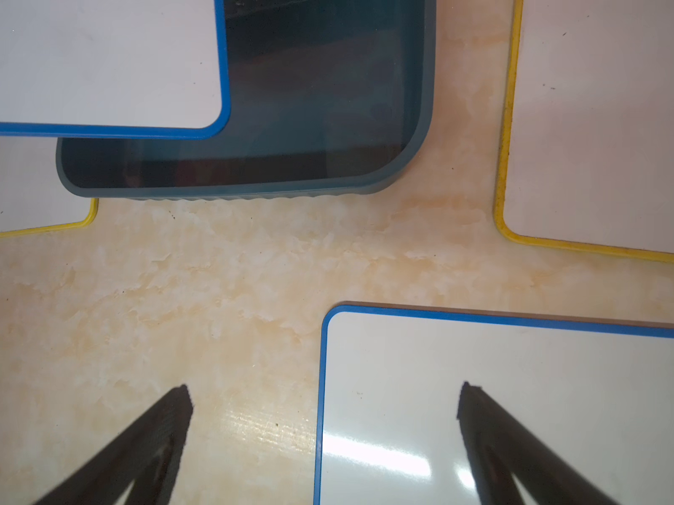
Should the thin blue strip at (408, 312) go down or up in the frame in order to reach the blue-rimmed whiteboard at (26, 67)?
up
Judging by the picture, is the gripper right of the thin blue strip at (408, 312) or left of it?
left
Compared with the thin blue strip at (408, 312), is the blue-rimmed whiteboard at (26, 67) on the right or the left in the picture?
left
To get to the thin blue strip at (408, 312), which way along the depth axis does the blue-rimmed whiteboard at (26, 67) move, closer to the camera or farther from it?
farther
